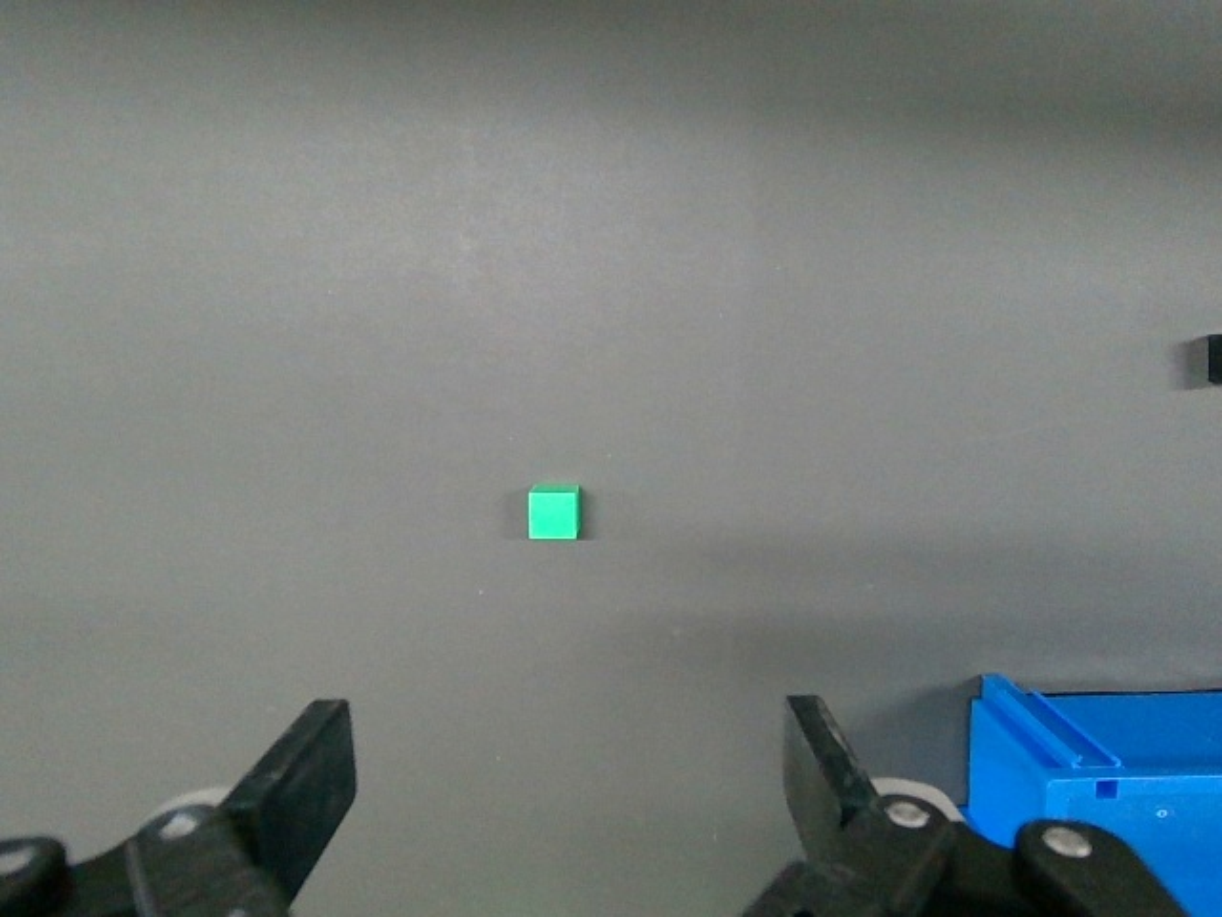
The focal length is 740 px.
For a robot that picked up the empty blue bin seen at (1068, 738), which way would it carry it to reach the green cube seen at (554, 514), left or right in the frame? left
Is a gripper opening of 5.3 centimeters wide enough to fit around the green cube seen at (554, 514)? yes
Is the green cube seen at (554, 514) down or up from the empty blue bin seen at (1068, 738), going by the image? up
